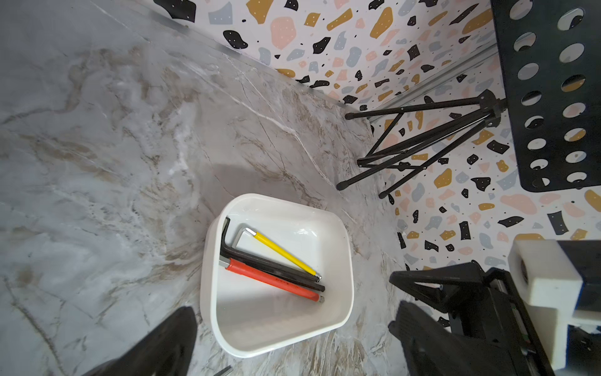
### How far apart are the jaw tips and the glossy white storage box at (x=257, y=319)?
23.0 centimeters

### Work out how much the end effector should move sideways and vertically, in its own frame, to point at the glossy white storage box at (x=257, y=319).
5.4 centimeters to the left; 18.5 centimeters down

